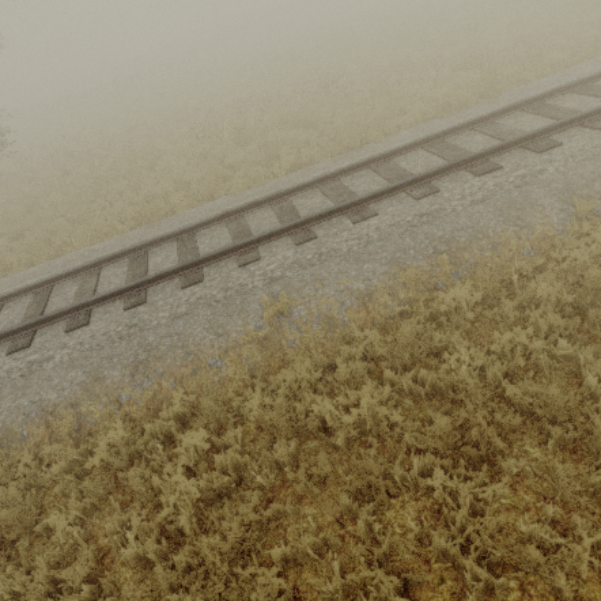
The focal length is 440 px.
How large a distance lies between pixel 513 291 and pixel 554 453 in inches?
101

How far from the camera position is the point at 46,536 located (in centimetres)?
537

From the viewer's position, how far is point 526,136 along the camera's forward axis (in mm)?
8360

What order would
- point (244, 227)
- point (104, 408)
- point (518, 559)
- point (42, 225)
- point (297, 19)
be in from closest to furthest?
point (518, 559)
point (104, 408)
point (244, 227)
point (42, 225)
point (297, 19)

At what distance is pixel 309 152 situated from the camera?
12124 millimetres

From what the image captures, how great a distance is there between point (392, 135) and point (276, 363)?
7.66 m

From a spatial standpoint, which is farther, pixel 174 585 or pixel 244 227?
pixel 244 227

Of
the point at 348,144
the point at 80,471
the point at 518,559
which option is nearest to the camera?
the point at 518,559

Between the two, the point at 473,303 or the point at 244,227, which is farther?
the point at 244,227

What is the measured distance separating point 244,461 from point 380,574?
6.25 feet

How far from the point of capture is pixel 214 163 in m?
13.3

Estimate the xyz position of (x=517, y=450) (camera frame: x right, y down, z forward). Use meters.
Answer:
(2.25, 1.54, 4.91)

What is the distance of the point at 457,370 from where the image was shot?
5337mm

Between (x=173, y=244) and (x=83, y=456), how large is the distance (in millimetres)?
4549

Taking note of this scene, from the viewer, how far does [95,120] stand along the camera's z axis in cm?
2523

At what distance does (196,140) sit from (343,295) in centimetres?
1155

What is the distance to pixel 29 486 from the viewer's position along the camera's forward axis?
583cm

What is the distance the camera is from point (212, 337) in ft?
21.9

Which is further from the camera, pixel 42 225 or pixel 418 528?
pixel 42 225

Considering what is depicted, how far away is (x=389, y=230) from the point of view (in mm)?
7583

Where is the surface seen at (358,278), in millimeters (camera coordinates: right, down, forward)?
(878, -383, 6855)
